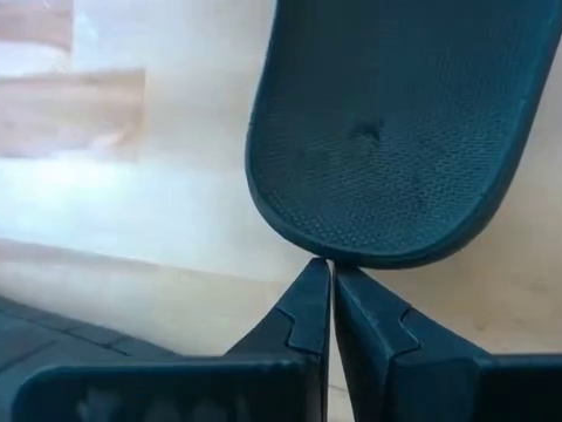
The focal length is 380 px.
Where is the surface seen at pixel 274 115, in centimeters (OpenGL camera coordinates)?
(-0.2, 3.4, -13.7)

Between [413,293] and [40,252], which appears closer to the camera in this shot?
[413,293]

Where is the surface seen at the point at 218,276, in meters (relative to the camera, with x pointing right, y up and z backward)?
(-0.026, -0.027, -0.160)

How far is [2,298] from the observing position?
0.697 feet

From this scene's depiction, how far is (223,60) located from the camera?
0.523 feet

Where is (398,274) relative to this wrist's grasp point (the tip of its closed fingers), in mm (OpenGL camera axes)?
(24, -3, -22)

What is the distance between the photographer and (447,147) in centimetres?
11.5

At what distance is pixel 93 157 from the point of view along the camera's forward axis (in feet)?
0.619

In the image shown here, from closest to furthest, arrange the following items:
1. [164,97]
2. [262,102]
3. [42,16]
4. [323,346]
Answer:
[323,346] → [262,102] → [164,97] → [42,16]

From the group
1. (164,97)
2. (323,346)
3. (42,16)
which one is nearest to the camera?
(323,346)

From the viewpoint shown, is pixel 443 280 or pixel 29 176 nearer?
pixel 443 280

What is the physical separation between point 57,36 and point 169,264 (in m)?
0.132

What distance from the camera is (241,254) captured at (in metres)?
0.156

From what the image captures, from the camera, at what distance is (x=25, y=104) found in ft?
0.685

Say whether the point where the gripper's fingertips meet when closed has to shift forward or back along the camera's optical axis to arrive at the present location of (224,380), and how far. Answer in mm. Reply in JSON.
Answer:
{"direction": "back", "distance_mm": 74}

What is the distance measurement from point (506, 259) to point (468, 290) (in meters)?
0.015

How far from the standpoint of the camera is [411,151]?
118 mm

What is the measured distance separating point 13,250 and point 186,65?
5.54 inches

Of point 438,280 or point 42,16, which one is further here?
point 42,16

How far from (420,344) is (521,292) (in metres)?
0.076

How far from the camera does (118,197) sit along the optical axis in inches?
7.17

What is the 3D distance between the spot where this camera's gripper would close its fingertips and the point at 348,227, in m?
0.018

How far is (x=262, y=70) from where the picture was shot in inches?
5.97

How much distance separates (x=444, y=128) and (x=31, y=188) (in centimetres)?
20.4

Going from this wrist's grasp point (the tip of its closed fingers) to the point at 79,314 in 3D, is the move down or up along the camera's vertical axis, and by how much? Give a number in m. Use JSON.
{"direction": "down", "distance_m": 0.032}

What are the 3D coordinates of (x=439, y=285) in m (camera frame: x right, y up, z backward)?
(0.053, -0.025, -0.125)

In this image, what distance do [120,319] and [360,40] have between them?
158mm
